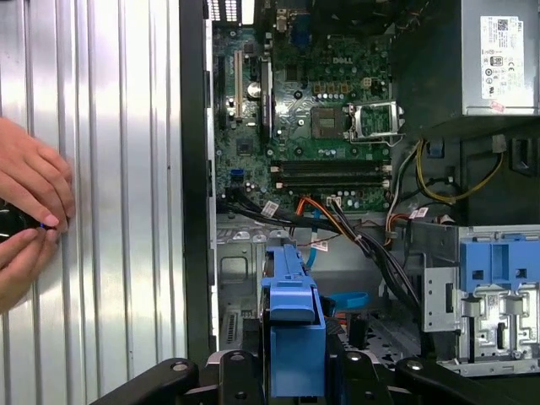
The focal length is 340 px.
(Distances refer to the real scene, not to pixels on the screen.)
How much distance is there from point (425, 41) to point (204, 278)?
1.145 ft

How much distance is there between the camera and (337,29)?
0.391 m

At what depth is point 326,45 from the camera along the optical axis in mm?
442

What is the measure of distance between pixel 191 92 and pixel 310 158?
0.683ft

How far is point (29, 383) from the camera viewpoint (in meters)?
0.442

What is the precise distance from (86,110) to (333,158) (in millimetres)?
334

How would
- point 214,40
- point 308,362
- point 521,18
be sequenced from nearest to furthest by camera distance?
point 308,362 < point 521,18 < point 214,40

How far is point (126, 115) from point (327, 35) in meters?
0.288

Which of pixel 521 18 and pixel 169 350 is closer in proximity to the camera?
pixel 521 18

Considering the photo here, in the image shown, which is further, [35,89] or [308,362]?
[35,89]

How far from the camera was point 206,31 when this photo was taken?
281 mm

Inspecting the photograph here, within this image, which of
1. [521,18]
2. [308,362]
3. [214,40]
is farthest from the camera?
[214,40]

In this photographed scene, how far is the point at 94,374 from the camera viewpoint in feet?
1.471

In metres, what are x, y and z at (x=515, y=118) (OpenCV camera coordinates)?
(0.244, -0.087, 0.327)

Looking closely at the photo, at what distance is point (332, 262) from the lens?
468 mm

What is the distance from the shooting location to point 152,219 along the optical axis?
45.1 centimetres

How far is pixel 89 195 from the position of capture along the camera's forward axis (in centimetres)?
44.4

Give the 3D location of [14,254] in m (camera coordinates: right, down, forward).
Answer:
(-0.289, 0.055, 0.378)

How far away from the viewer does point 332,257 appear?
0.468 meters

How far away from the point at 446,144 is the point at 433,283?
24.2 centimetres

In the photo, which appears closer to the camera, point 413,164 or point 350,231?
point 350,231

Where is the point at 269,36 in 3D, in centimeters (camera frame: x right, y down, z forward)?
(0.2, -19.2, 37.7)

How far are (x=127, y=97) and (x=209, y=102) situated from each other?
0.217 meters
